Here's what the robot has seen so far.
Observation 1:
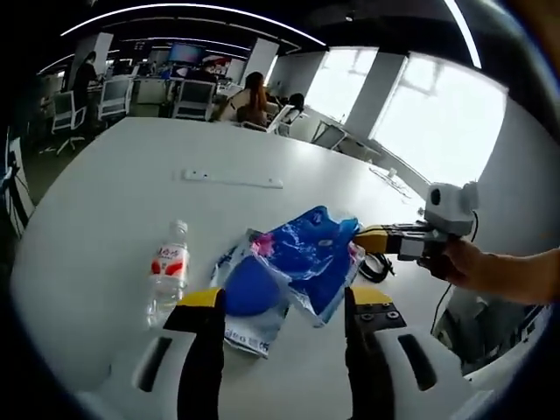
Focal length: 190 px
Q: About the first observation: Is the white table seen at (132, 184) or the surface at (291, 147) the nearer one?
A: white table seen at (132, 184)
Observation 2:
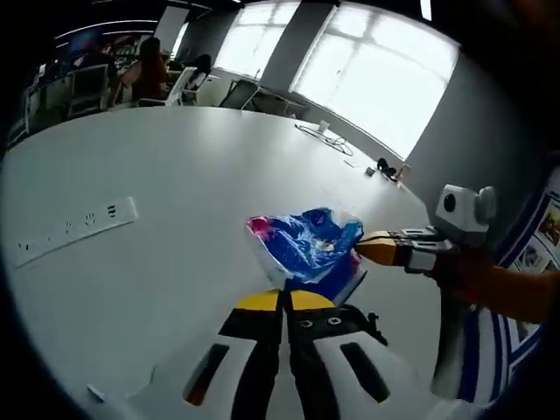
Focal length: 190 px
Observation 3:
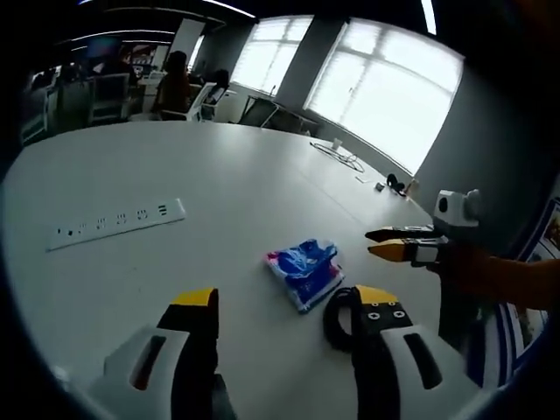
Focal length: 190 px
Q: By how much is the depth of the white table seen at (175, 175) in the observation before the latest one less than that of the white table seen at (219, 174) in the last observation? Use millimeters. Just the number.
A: 144
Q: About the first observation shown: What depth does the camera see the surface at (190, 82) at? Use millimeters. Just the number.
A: 1638
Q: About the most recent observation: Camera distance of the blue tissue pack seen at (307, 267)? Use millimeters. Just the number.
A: 293
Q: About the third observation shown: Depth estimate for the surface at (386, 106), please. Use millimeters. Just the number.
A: 1699
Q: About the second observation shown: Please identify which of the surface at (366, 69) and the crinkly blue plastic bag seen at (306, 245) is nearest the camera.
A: crinkly blue plastic bag seen at (306, 245)
